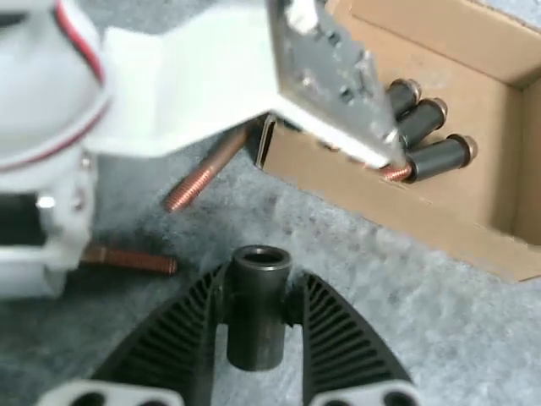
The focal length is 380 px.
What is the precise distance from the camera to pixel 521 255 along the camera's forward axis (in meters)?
0.187

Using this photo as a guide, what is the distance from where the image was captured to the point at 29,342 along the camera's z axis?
0.145 metres

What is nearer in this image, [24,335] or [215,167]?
[24,335]

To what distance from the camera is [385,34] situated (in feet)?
0.887

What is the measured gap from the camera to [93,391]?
0.069 m

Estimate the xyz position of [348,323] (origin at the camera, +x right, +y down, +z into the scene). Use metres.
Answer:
(0.017, 0.030, 0.096)

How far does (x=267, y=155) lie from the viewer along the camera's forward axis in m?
0.186

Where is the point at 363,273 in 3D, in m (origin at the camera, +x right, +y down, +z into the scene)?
(0.041, 0.034, 0.185)

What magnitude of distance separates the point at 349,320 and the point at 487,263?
0.463ft

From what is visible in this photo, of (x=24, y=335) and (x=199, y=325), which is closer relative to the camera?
(x=199, y=325)

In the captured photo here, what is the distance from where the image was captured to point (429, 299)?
18.6 cm

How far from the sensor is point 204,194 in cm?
18.7

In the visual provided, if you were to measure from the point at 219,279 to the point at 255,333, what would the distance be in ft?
0.064

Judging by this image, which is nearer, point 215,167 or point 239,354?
point 239,354

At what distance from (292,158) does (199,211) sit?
0.169ft

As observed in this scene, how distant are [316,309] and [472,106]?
213 mm

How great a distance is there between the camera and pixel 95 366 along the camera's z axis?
0.477 feet

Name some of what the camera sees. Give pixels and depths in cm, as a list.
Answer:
- dark sleeve (259, 313): 11.3 cm
- cardboard box (355, 182): 17.8 cm
